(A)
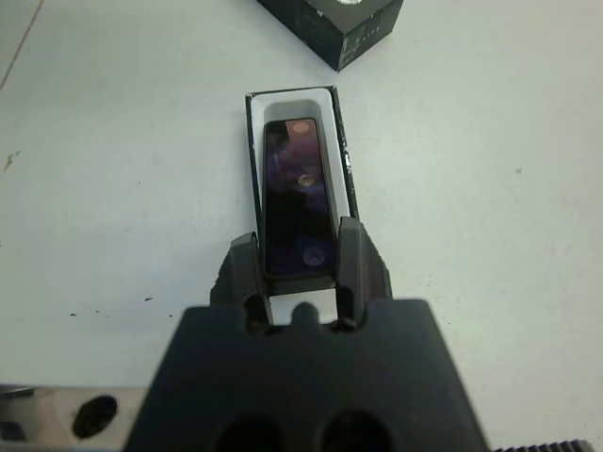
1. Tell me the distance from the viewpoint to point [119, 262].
0.141m from the camera.
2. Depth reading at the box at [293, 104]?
Roughly 0.146m from the viewpoint.
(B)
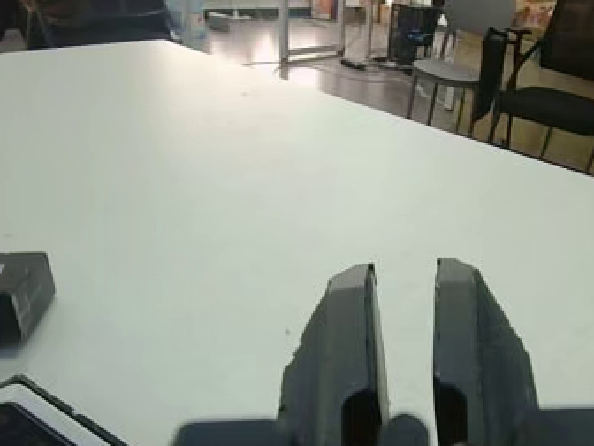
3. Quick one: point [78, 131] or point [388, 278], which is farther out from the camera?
Point [78, 131], it's more distant.
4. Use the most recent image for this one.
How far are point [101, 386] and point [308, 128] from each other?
Just about 0.433m.
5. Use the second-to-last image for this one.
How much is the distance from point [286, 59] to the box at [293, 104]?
approx 0.052m
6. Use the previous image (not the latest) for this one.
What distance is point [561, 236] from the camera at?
About 0.162m.
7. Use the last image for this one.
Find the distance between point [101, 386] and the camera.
Looks like 0.265m.
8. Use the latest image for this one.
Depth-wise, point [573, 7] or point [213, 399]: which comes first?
Point [213, 399] sits closer.
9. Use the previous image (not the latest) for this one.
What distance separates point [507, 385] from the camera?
0.142m or so.
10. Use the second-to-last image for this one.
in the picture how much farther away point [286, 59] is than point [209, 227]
Estimated 0.026m.
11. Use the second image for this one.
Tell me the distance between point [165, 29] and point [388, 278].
Around 2.455m, point to point.
